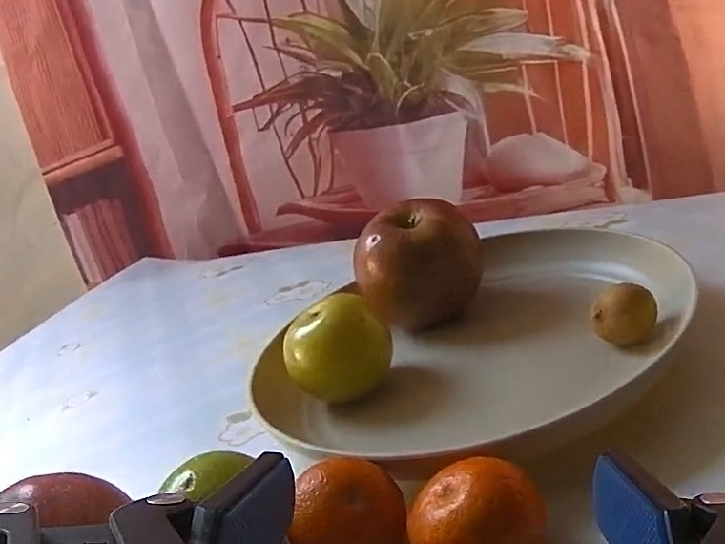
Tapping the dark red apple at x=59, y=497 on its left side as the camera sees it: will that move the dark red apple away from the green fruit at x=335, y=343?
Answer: no
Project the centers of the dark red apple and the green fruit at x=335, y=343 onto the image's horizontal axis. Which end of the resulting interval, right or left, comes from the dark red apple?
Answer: left
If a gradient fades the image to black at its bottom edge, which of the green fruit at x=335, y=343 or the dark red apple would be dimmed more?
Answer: the dark red apple
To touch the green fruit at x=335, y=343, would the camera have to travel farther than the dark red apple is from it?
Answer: yes
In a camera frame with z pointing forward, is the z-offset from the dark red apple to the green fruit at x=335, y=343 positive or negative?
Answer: positive
